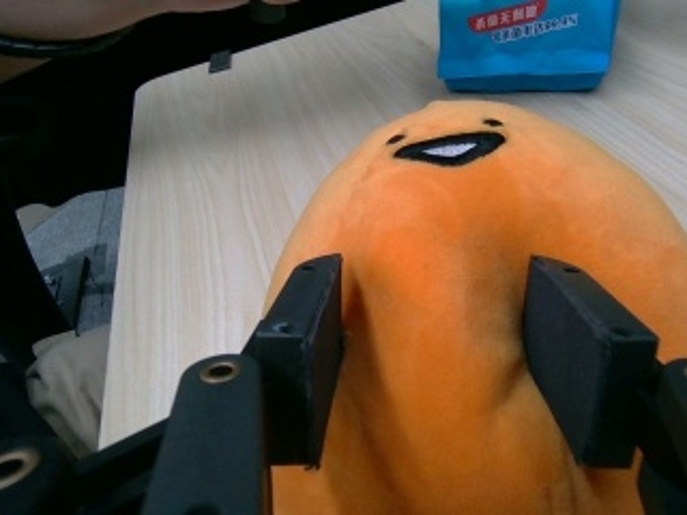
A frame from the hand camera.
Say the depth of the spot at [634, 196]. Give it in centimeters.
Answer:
Around 10.5 centimeters.
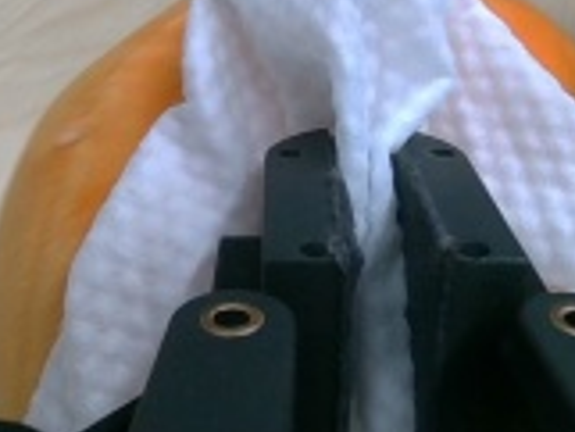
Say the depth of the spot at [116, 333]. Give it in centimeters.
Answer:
Around 9.4 centimeters.
